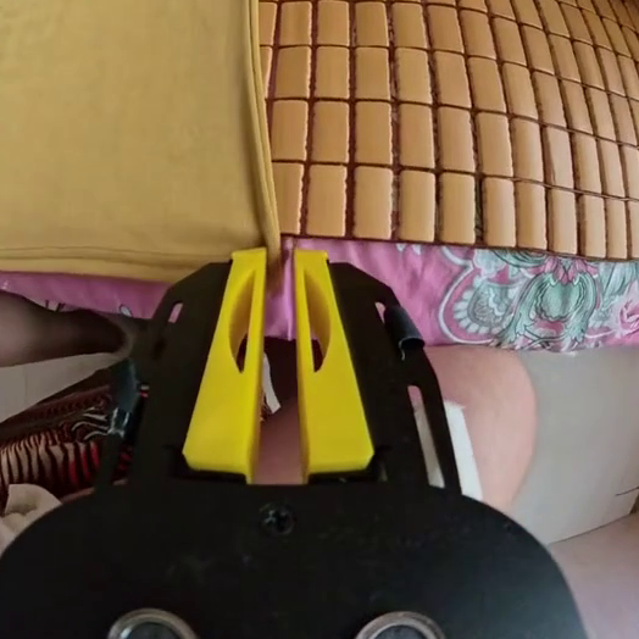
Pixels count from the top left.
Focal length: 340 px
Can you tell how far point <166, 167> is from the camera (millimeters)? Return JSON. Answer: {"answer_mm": 190}
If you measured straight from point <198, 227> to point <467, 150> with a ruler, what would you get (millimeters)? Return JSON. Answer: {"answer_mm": 176}
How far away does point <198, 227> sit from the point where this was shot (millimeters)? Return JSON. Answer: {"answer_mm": 196}
